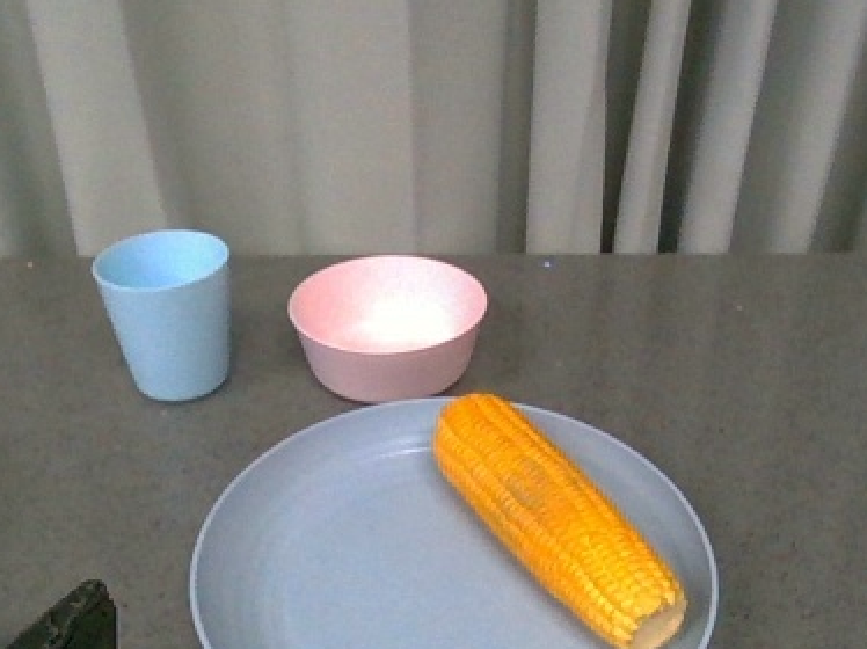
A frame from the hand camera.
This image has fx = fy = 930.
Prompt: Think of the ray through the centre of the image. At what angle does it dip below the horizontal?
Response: 29°

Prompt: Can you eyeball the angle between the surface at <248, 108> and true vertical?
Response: 3°

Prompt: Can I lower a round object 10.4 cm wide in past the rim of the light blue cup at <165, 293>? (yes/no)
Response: no

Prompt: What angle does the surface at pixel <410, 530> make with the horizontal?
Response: 2°

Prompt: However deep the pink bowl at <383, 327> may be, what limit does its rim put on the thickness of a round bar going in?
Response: 11.3 cm

